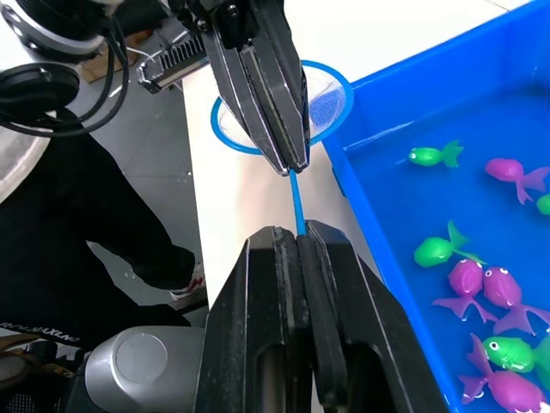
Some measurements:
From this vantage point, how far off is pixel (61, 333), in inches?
Depth: 22.0 in.
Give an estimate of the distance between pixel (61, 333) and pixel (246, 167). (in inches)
It comes to 17.9 in.
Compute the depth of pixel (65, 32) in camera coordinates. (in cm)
Looks like 22.8 cm.
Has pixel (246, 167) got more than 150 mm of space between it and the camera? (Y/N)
Y
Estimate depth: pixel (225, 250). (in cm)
Close to 32.3 cm.
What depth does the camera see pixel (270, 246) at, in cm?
Roughly 7.5 cm.
